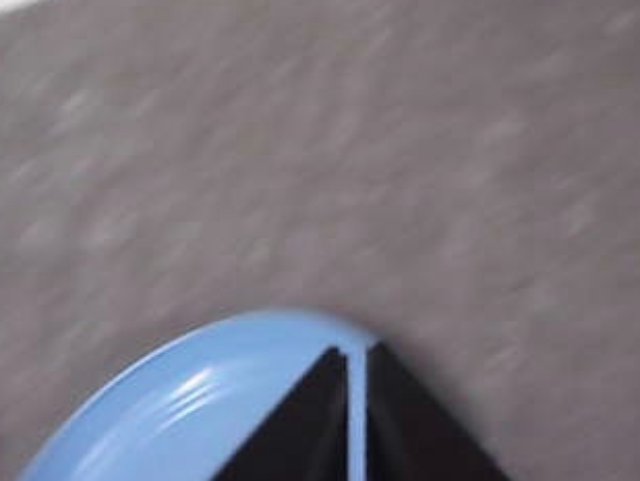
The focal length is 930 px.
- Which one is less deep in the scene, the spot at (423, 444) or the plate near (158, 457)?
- The spot at (423, 444)
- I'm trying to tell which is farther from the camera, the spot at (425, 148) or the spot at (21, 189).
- The spot at (21, 189)
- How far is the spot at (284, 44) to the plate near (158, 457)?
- 307 millimetres
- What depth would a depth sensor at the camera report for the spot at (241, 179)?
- 540 millimetres
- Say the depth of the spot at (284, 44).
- 621 millimetres
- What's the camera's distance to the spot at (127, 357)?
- 483 millimetres
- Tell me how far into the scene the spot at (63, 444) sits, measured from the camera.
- 424 millimetres
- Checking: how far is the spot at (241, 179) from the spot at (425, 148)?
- 116 millimetres
